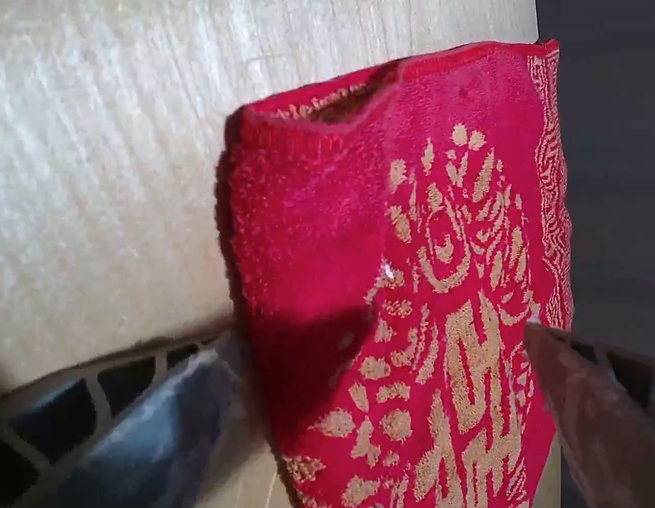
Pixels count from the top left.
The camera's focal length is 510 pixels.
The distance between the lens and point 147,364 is ten centimetres.
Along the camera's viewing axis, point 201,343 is eleven centimetres out.
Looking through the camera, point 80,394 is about eight centimetres away.
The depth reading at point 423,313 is eighteen centimetres.
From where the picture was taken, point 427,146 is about eighteen centimetres away.
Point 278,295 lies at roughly eleven centimetres from the camera.
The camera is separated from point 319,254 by twelve centimetres.
